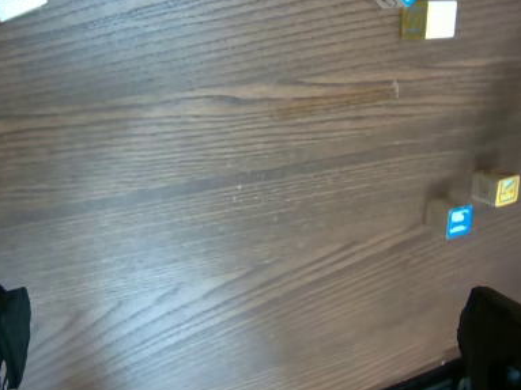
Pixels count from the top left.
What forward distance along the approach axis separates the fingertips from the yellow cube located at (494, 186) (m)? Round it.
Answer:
0.31 m ahead.
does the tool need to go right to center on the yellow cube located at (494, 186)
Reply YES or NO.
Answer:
YES
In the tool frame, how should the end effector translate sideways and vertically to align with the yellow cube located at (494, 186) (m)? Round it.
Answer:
Shift 0.27 m right and 0.15 m down.
